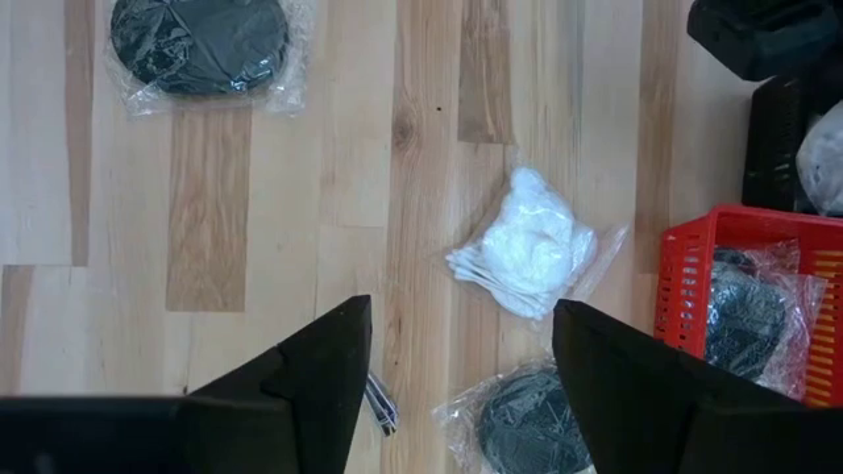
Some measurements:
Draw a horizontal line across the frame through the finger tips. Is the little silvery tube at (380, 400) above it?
No
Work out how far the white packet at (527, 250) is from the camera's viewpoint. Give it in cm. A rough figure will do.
27 centimetres
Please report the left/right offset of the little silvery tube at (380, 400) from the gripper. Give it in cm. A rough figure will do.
4 centimetres to the left
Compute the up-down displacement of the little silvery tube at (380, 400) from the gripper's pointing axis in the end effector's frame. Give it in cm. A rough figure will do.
13 centimetres down
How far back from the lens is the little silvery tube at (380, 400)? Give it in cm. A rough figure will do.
27 centimetres
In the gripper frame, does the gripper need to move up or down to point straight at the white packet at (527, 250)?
Down
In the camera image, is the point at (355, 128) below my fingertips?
No
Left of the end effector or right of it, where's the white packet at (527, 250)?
Right
